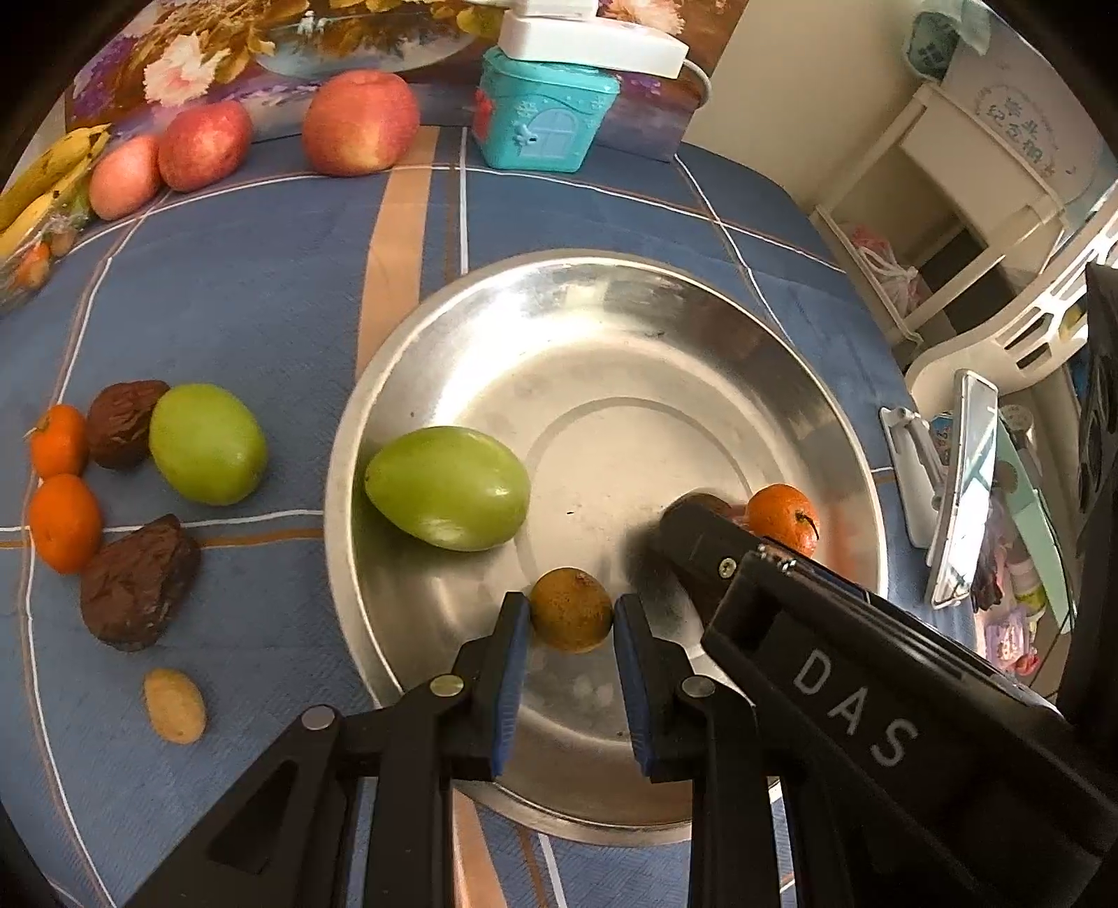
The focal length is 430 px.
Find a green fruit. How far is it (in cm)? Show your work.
Pixel: (452, 487)
Edges: (430, 543), (465, 428)
Span in pixels = √((465 − 430)² + (543 − 428)²) = 120 px
True span ≈ 3.4 cm
Depth = focal length × true span ÷ span in pixels = 430 × 3.4 ÷ 120 = 12.2 cm
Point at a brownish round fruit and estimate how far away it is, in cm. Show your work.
Pixel: (572, 610)
Edges: (567, 567), (576, 652)
Span in pixels = √((576 − 567)² + (652 − 567)²) = 85 px
True span ≈ 2.4 cm
Depth = focal length × true span ÷ span in pixels = 430 × 2.4 ÷ 85 = 12.1 cm
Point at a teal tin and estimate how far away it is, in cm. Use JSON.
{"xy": [557, 127], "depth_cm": 20.0}
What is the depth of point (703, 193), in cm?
28.9
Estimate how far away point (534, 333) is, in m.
0.171
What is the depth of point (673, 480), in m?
0.178
